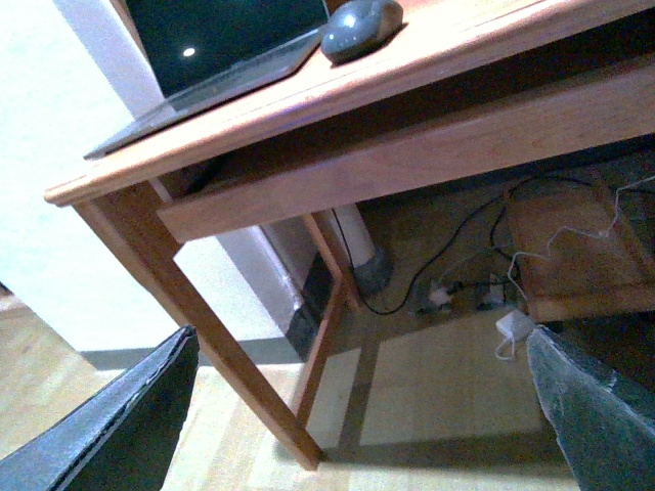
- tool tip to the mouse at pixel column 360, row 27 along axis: 28.8 centimeters.
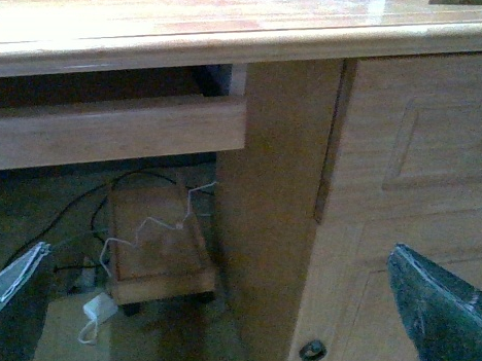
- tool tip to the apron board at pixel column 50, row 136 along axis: 21.8 centimeters.
